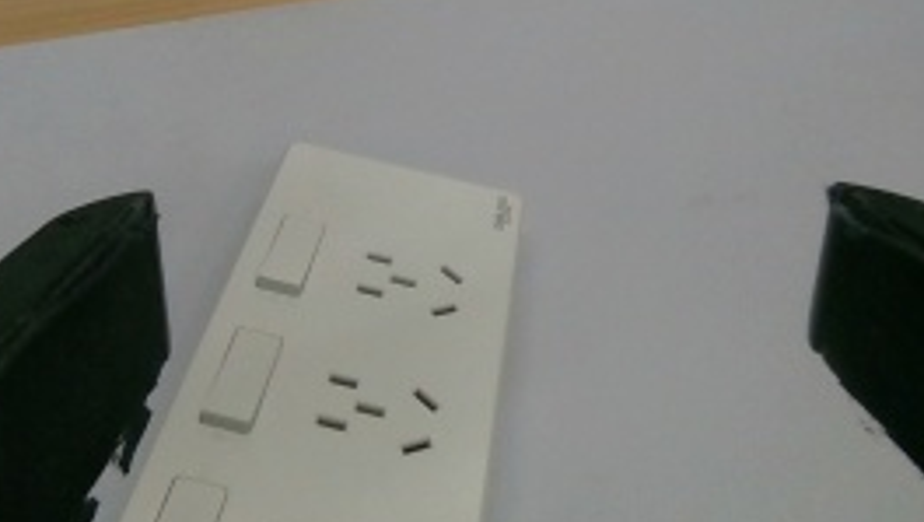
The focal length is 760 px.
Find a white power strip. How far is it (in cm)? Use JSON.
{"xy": [309, 495], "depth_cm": 18.8}
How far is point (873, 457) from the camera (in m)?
0.244
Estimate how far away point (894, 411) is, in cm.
8.1
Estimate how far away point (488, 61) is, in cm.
35.8
